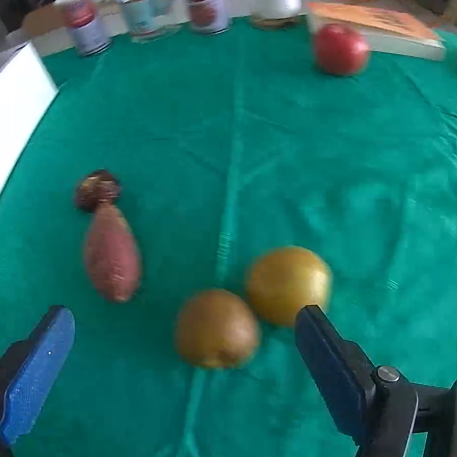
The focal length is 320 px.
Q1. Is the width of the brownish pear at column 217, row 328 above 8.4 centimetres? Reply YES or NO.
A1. NO.

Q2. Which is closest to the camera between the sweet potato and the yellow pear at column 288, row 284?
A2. The yellow pear.

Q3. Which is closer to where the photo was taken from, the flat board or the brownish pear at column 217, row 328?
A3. The brownish pear.

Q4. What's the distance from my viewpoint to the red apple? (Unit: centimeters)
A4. Approx. 26.5 centimetres.

